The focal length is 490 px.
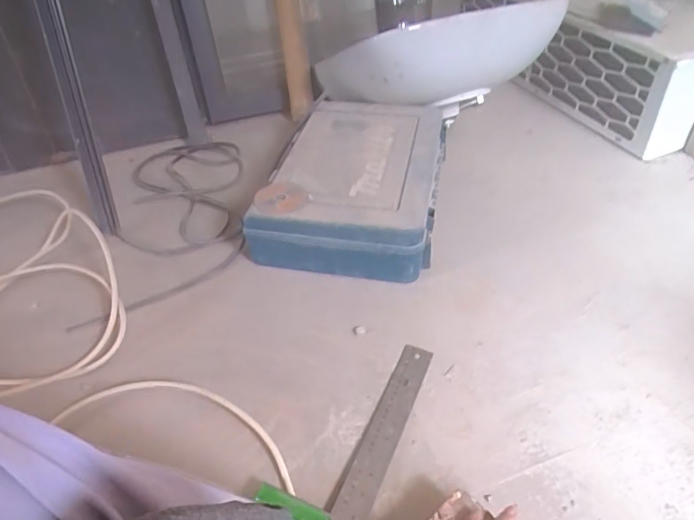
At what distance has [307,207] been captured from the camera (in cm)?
78.3

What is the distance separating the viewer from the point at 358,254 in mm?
776

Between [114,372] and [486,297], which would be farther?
[486,297]

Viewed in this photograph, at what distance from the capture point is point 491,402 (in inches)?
25.48

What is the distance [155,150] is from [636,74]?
41.60 inches

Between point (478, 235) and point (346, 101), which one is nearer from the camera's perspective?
point (478, 235)

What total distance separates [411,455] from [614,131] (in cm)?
90.1

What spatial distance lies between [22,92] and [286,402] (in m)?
0.82

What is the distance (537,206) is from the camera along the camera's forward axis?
3.152 ft

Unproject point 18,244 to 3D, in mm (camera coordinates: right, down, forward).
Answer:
(-619, -30, 914)

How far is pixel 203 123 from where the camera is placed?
3.907ft

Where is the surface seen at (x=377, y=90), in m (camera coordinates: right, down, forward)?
(0.064, -0.352, 1.006)

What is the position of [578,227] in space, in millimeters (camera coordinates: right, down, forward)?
(437, -61, 914)

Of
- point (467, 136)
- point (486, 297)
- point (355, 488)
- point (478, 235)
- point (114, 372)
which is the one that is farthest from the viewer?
point (467, 136)

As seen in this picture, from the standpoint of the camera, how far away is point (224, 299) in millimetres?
799

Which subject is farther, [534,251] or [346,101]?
[346,101]

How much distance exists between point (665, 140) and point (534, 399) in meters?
0.72

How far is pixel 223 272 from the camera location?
2.765 feet

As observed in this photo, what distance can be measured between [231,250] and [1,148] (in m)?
0.57

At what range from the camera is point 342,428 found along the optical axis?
62.7cm

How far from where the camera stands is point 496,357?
2.305ft

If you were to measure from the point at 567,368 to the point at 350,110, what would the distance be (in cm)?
65.4

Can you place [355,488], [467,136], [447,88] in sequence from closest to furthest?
1. [355,488]
2. [447,88]
3. [467,136]
